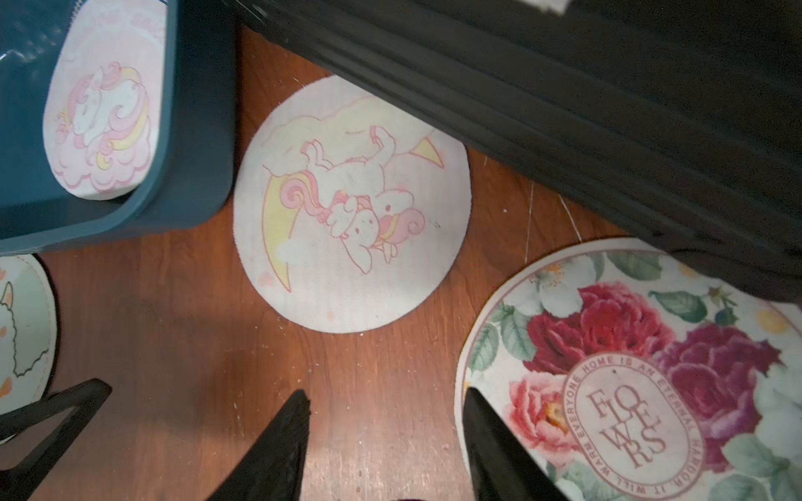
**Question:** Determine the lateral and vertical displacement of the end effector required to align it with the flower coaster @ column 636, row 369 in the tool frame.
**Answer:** Right: 13.4 centimetres / down: 3.6 centimetres

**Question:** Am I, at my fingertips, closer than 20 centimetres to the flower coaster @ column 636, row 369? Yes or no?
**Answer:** Yes

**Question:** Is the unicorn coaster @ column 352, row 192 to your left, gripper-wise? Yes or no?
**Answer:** Yes

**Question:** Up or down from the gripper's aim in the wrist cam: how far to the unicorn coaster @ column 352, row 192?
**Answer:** Up: 3.0 centimetres

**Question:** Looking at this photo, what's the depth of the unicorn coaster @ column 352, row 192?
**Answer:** ~20.3 centimetres

